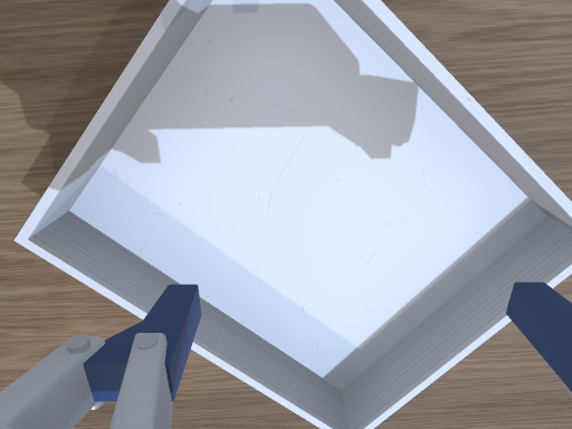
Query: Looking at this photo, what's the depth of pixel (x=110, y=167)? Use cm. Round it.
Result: 17 cm
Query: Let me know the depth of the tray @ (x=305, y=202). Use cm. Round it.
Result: 18 cm
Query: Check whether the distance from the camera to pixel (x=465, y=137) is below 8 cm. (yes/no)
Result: No
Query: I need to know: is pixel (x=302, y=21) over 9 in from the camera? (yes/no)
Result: No
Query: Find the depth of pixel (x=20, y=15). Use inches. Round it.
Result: 6 in
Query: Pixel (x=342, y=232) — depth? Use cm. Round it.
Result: 18 cm
